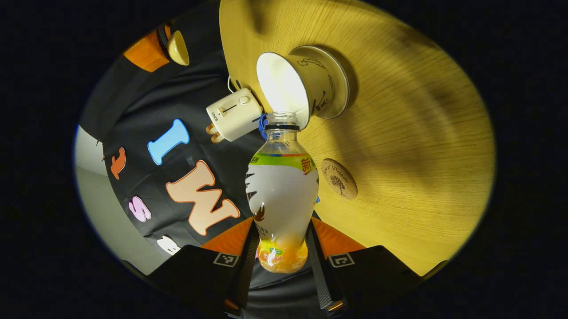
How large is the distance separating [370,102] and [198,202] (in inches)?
30.60

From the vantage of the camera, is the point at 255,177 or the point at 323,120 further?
the point at 323,120

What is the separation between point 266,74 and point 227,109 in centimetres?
31.8

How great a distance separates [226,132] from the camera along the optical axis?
1.353 feet

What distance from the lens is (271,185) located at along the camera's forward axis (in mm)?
89

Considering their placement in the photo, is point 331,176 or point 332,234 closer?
point 332,234

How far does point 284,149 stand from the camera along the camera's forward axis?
0.097 m

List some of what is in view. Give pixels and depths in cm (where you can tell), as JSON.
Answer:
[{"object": "white teacup", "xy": [288, 86]}, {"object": "round wooden coaster", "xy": [339, 178], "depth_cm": 20.9}, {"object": "clear water bottle", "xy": [282, 190]}]

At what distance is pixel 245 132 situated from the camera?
49.3 centimetres

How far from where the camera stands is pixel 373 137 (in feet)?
0.356

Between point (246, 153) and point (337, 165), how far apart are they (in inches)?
21.24

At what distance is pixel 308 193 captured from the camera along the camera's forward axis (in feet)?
0.304

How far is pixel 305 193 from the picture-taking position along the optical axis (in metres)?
0.091

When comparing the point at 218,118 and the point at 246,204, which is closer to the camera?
the point at 218,118

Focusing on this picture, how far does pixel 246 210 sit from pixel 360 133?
65.2cm

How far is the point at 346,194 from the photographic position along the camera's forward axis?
21.6 cm

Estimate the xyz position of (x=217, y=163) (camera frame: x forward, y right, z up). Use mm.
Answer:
(645, -324, -12)

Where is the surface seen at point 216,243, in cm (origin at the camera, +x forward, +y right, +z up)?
(7.8, -4.8, -6.6)
